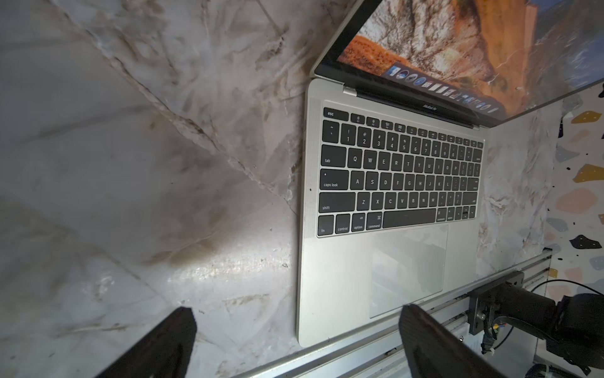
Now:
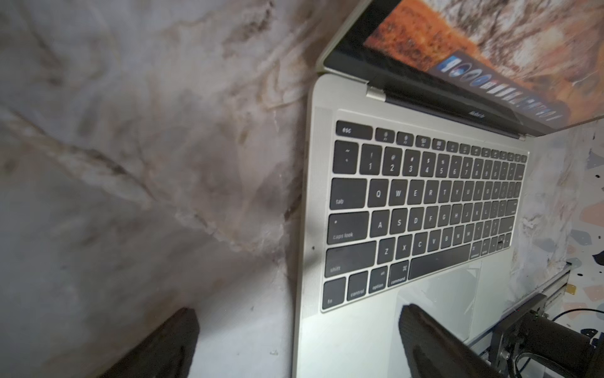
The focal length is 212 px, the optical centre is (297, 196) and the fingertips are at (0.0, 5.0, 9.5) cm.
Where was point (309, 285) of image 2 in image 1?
[308, 216]
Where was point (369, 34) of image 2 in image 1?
[339, 55]
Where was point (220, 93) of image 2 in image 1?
[253, 90]
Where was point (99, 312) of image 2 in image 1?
[186, 214]
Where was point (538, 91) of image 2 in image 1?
[466, 88]
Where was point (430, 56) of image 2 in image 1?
[379, 66]
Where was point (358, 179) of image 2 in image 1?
[339, 146]
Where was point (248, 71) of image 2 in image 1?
[269, 77]
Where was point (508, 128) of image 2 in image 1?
[461, 119]
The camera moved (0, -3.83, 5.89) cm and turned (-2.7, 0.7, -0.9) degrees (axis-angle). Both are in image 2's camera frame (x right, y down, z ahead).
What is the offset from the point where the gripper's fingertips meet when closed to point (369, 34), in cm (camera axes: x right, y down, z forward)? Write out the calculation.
Same point in image 1: (339, 55)
Lens distortion: small
Corrected for the turn = (339, 55) rotated by (2.7, -0.7, 0.9) degrees = (340, 41)
Disparity in x = 340 - 369 = -29 px
Pixels from centre = 340 - 297 = 43 px
Depth = (focal length × move right - pixels from centre × move ahead) / disparity = (212 × 0 - 43 × 5.89) / (-29) = (0 - 253.27) / (-29) = -253.27 / (-29) = 8.7 cm
Right of the camera ≈ 2.9 cm
Down from the camera ≈ -6.2 cm
Offset = (right, down, depth) - fingertips = (2.9, -6.2, 8.7) - (0.0, 5.0, 9.5) = (2.9, -11.2, -0.8) cm
Would the fingertips close on that exact spot? no
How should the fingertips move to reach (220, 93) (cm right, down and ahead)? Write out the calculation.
Same point in image 1: (253, 90)
Lens distortion: small
Corrected for the turn = (253, 90) rotated by (2.7, -0.7, 0.9) degrees = (251, 76)
Disparity in x = 251 - 220 = 31 px
Pixels from centre = 251 - 297 = -46 px
Depth = (focal length × move right - pixels from centre × move ahead) / disparity = (212 × 0 - (-46) × 5.89) / 31 = (0 - (-270.94)) / 31 = 270.94 / 31 = 8.7 cm
Right of the camera ≈ -3.2 cm
Down from the camera ≈ -4.0 cm
Offset = (right, down, depth) - fingertips = (-3.2, -4.0, 8.7) - (0.0, 5.0, 9.5) = (-3.2, -9.0, -0.8) cm
Would the fingertips close on that exact spot? no
